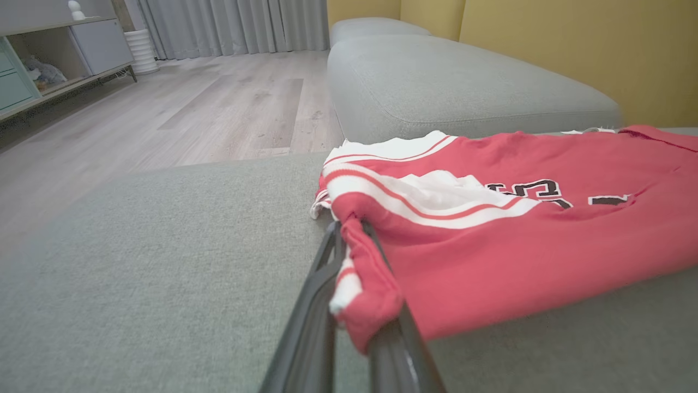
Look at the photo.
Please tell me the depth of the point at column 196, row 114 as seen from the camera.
~151.7 centimeters
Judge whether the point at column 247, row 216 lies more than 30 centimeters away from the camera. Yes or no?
No
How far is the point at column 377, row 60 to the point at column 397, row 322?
~88.4 centimeters
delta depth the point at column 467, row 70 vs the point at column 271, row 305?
~47.1 centimeters
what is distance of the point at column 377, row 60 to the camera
~80.4 centimeters
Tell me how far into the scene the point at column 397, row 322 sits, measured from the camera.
~6.5 centimeters
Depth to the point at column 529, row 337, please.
~13.0 centimeters
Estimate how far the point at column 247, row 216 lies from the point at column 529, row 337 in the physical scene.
~20.4 centimeters
